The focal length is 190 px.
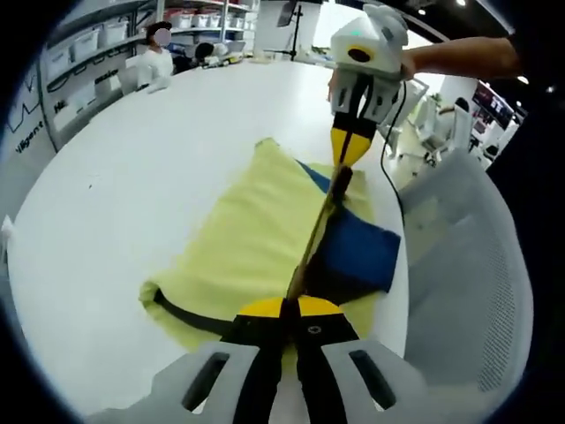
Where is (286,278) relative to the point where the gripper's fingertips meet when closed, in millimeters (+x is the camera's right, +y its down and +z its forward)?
(3, 22, 68)

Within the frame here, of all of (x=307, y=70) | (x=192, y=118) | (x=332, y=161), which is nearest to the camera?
(x=332, y=161)

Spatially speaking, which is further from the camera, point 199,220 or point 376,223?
point 376,223

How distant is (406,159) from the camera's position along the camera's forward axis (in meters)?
1.907

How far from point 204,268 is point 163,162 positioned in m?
0.223

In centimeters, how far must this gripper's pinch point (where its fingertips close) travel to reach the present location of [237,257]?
9.2

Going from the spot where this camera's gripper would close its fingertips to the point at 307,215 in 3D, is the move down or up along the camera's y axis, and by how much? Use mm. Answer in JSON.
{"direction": "up", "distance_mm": 44}

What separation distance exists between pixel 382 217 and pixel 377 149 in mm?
224

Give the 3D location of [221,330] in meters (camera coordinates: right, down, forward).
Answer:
(-0.062, 0.114, 0.145)

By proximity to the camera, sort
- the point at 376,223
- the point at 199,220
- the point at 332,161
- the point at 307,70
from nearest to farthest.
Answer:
the point at 199,220 < the point at 376,223 < the point at 332,161 < the point at 307,70

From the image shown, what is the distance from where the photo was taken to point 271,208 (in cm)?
25.0

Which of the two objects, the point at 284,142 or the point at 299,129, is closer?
the point at 284,142

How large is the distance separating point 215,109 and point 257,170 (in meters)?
0.299

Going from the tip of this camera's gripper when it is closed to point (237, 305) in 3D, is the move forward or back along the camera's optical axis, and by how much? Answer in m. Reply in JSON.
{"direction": "forward", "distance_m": 0.039}

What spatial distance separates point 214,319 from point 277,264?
0.300 feet

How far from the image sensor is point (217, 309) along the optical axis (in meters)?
0.155

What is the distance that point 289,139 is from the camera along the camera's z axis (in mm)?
369

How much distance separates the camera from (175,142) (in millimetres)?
321

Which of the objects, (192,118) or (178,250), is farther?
(192,118)

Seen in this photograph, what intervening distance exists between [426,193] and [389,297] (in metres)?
0.196

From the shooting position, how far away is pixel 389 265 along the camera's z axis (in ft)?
0.677

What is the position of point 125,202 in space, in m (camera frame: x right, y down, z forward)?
(-0.254, -0.014, 0.216)

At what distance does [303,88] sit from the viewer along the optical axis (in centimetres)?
66.3

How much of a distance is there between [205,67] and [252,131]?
1.082 meters

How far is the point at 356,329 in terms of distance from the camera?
163 mm

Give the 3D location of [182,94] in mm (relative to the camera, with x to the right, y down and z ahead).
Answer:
(-391, -437, 525)

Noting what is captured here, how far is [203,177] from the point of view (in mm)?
269
